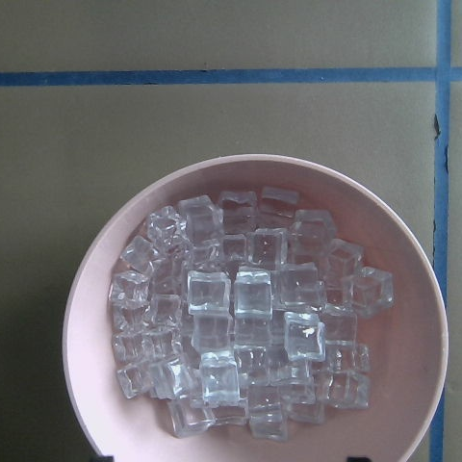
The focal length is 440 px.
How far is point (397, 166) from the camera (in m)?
0.33
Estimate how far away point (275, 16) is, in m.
0.32
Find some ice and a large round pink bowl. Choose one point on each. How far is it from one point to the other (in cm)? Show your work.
Ice: at (305, 344), depth ≈ 27.5 cm
Large round pink bowl: at (405, 337), depth ≈ 26.0 cm
Gap in the image plane ≈ 5.5 cm
Depth gap = 27.5 - 26.0 = 1.5 cm
Straight-line distance = √(gap in the image plane² + depth gap²) = √(5.5² + 1.5²) = 5.7 cm
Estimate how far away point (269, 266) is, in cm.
27.7
